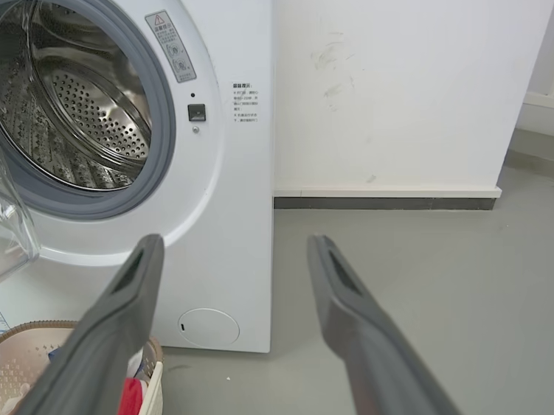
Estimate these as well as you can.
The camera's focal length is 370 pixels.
I'm wondering whether the round filter cap is less wide than 8 inches.

Yes.

How far apart are the washing machine and the pale woven basket in real space, point to point, in inches?

10.5

Need depth of the drum from the camera. Give it in inches.

34.8

